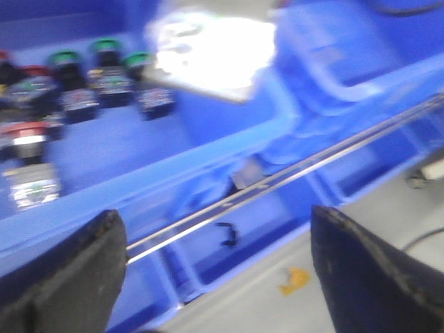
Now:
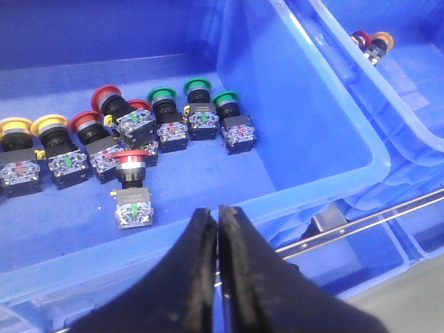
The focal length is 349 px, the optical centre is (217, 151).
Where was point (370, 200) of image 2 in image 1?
[285, 154]
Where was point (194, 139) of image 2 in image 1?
[104, 106]
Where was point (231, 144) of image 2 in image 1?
[144, 109]
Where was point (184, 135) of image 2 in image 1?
[89, 103]
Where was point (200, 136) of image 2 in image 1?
[110, 103]
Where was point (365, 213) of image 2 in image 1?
[282, 167]
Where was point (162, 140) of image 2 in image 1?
[64, 109]
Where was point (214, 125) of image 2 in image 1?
[124, 89]
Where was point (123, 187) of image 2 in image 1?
[20, 165]
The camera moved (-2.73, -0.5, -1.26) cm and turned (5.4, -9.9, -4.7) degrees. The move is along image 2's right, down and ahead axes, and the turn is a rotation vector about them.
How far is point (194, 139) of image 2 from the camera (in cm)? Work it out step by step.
In image 1: (104, 106)
Lens distortion: small
With the camera's turn undone = (104, 106) rotated by (-5.4, 9.9, 4.7) degrees = (171, 134)
Disparity in x = 171 - 194 = -23 px
Pixels from centre = 171 - 217 = -46 px
Depth = (focal length × move right - pixels from centre × move ahead) / disparity = (349 × (-2.73) - (-46) × (-1.26)) / (-23) = (-952.77 - 57.96) / (-23) = -1010.73 / (-23) = 43.9 cm
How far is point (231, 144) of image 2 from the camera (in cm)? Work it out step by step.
In image 1: (144, 109)
Lens distortion: small
With the camera's turn undone = (144, 109) rotated by (-5.4, 9.9, 4.7) degrees = (208, 139)
Disparity in x = 208 - 231 = -23 px
Pixels from centre = 208 - 217 = -9 px
Depth = (focal length × move right - pixels from centre × move ahead) / disparity = (349 × (-2.73) - (-9) × (-1.26)) / (-23) = (-952.77 - 11.34) / (-23) = -964.11 / (-23) = 41.9 cm
